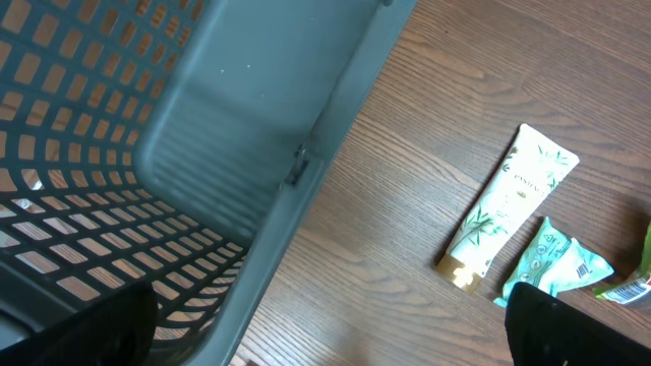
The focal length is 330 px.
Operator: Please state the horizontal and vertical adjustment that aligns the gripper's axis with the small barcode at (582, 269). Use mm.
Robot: Right: 283 mm, down: 173 mm.
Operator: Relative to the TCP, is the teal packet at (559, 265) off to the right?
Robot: Yep.
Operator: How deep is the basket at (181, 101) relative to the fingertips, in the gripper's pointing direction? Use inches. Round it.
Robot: 14 in.
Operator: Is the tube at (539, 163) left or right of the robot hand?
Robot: Right.
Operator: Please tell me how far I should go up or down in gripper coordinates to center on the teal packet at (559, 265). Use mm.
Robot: Down: 167 mm.
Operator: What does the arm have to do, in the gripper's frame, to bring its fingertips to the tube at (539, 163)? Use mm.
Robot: Right: 249 mm, down: 75 mm, forward: 287 mm.
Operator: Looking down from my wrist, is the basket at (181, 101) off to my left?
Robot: Yep.
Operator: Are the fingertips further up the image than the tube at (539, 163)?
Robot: Nope.
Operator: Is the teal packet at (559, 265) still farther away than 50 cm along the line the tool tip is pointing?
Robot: Nope.
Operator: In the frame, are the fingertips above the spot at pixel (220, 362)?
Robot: Yep.
